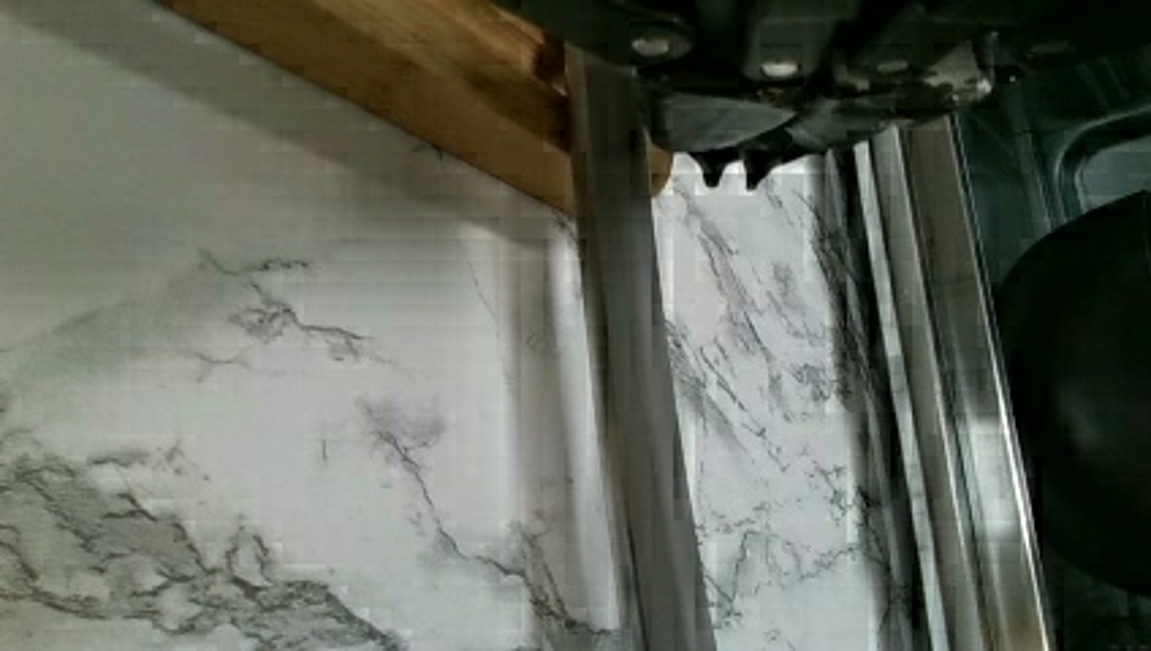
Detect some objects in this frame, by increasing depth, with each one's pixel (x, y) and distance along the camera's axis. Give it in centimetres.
wooden board: [484, 85], 17.1 cm
black round pan: [1073, 316], 31.7 cm

